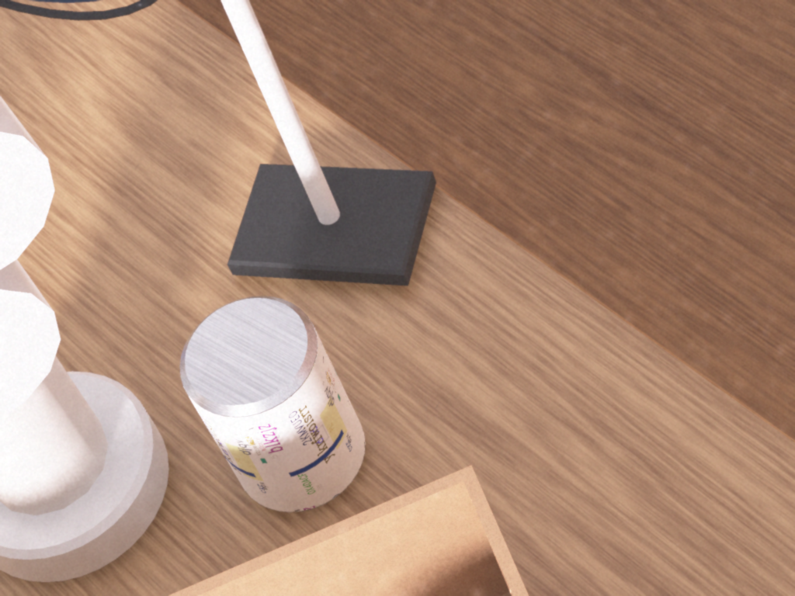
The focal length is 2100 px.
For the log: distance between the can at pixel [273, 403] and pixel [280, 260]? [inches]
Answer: around 7 inches
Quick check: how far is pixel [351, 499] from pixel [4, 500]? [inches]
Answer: around 7 inches
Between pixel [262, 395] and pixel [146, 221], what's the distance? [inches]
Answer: around 10 inches
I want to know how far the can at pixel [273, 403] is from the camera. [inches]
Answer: around 42 inches
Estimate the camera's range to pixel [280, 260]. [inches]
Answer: around 49 inches
